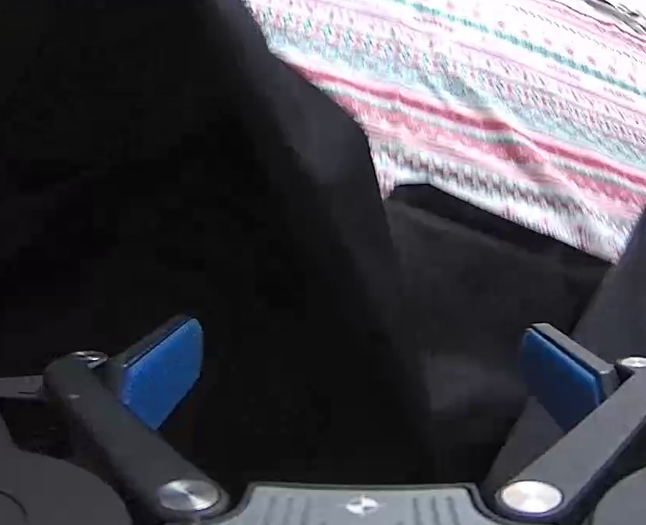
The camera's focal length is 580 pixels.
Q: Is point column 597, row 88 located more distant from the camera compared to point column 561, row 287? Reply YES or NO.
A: YES
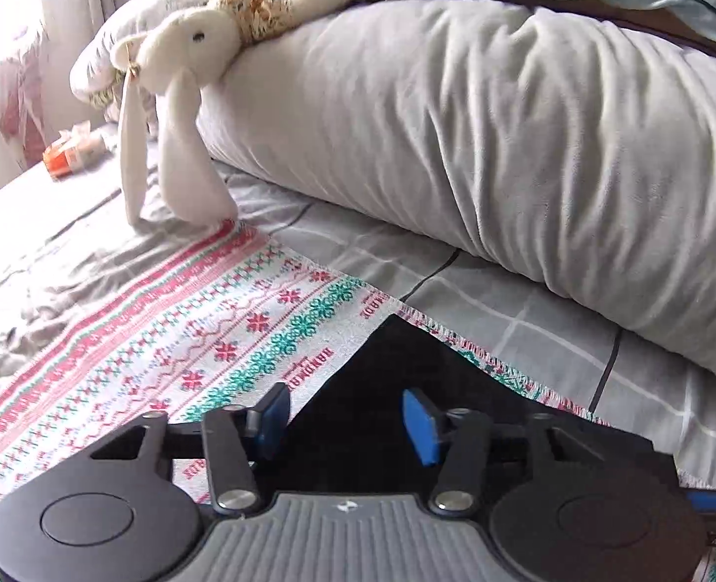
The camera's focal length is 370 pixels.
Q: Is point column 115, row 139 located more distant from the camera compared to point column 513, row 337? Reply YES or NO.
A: YES
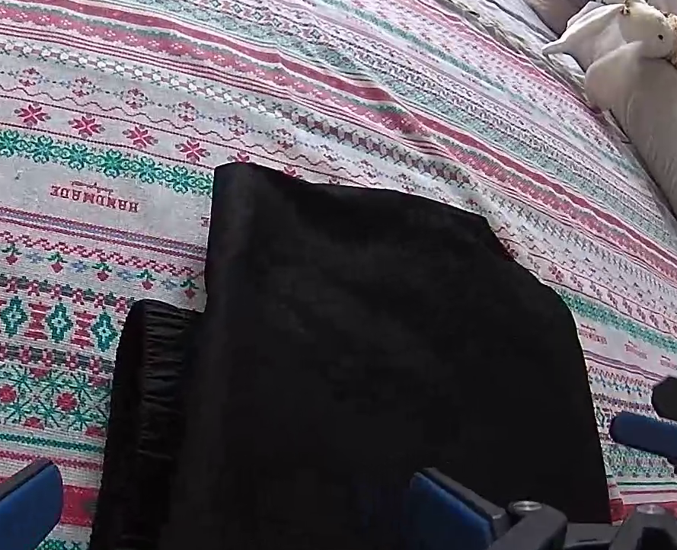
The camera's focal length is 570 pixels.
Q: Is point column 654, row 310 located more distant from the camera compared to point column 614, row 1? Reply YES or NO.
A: NO
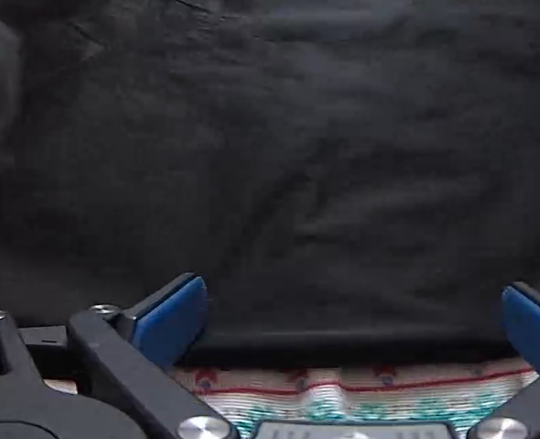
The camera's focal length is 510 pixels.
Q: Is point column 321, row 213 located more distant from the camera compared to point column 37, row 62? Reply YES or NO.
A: NO
